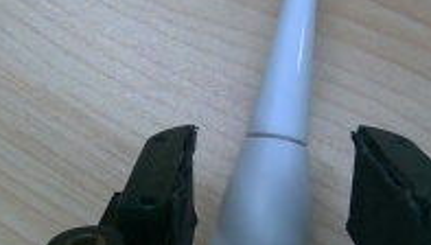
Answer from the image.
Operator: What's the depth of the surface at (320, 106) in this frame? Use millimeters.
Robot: 134 mm
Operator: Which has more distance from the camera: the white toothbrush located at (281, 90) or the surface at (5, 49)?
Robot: The surface at (5, 49)
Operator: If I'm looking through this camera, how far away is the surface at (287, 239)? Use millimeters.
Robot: 112 mm
